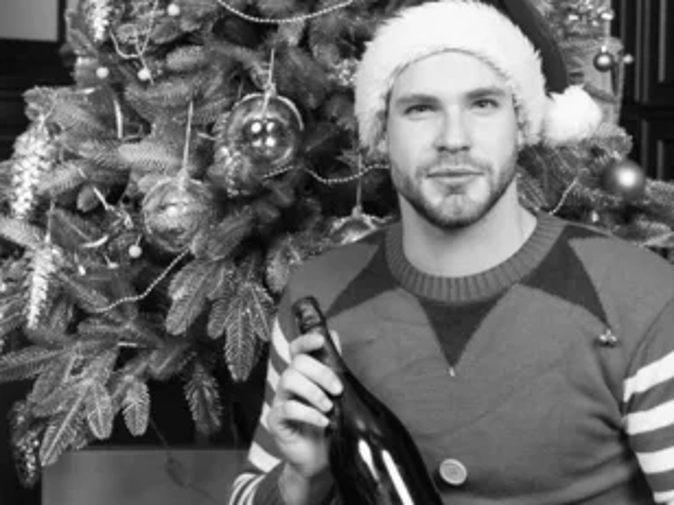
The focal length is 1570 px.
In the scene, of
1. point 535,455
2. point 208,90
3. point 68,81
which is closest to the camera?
point 535,455

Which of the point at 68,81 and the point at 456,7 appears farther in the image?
the point at 68,81

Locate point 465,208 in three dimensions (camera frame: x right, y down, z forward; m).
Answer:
(0.15, -0.05, 1.80)

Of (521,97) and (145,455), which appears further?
(145,455)

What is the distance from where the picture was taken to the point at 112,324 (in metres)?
2.54

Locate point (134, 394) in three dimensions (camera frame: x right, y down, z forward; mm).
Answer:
(-316, 222, 2450)

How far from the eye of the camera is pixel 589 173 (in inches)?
106

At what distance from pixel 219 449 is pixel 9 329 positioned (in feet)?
1.37

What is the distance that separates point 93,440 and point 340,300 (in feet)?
3.18

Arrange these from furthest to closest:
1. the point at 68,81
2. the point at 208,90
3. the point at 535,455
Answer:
the point at 68,81, the point at 208,90, the point at 535,455

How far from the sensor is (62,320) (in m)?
2.57

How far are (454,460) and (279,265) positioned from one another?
68cm

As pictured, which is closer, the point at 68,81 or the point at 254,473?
the point at 254,473

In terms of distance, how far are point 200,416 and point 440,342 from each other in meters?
0.78

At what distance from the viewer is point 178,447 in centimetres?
272

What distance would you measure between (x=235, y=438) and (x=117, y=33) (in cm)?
74

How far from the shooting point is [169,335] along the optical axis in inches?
99.8

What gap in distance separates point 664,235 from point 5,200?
114 centimetres

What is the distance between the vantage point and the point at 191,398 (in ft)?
8.25

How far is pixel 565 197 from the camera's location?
2.61 metres

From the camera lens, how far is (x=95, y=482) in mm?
2729

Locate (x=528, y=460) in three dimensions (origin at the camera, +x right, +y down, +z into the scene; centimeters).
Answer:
(22, 24, 180)

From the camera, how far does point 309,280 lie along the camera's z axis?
1.99m
